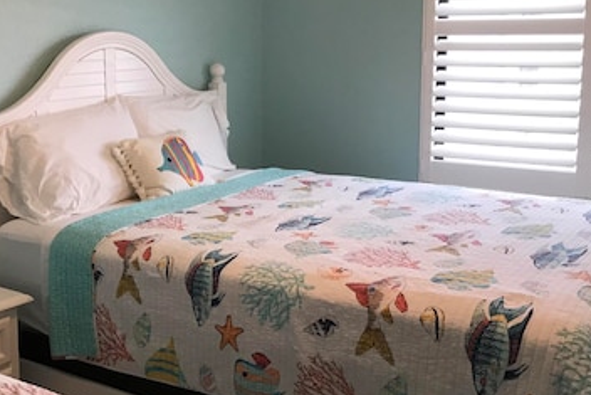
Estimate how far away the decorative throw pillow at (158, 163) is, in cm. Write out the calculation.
Endpoints: (124, 176), (196, 154)
Real span ≈ 29.3 cm
Span in the image = sqrt((196 - 124)^2 + (176 - 154)^2) = 75 px
Focal length ≈ 860 px
Distance = focal length * real span / span in the image = 860 * 29.3 / 75 = 336.0 cm
